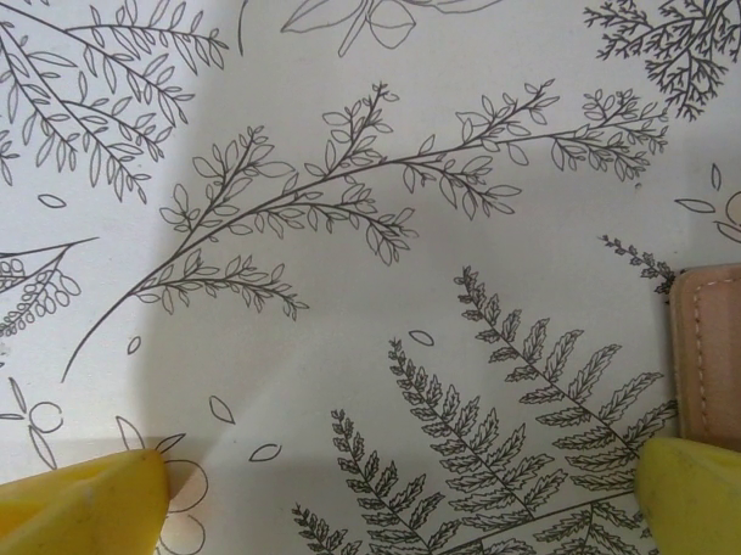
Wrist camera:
- What is the fingertip distance to the tan card holder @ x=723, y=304?
(A) 1 in (B) 10 in (C) 3 in (D) 5 in
- (C)
